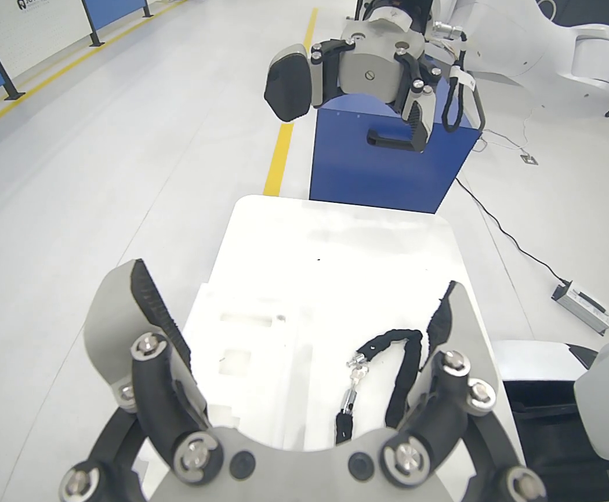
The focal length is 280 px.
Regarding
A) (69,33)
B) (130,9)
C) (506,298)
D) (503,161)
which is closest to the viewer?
(506,298)

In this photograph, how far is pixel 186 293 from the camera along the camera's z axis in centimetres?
123.9

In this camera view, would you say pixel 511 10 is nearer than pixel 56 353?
Yes

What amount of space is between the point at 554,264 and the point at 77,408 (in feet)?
7.901

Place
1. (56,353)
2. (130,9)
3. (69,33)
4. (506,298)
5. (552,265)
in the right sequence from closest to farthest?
(56,353), (506,298), (552,265), (69,33), (130,9)

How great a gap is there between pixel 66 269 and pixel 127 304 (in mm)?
1598

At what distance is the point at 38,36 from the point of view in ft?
8.459

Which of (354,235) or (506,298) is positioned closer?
(354,235)

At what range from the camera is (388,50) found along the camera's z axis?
0.769 feet

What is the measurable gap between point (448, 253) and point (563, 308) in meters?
1.219

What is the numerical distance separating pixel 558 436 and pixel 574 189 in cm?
218.3

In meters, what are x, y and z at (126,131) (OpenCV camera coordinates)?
(-1.335, -0.899, 2.081)

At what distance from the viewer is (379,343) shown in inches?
20.46

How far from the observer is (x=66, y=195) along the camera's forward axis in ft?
5.250

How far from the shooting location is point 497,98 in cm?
301.0

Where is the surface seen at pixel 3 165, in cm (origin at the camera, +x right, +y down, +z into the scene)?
(-203.8, -59.0, 176.4)

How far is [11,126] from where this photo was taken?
2081 millimetres

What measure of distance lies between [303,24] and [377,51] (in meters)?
4.935

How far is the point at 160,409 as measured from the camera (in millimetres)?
67

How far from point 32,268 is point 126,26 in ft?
14.128

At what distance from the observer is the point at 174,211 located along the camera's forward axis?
1.565 metres

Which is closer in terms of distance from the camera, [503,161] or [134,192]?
[134,192]

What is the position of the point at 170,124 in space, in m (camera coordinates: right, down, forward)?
(-1.030, -0.972, 2.165)
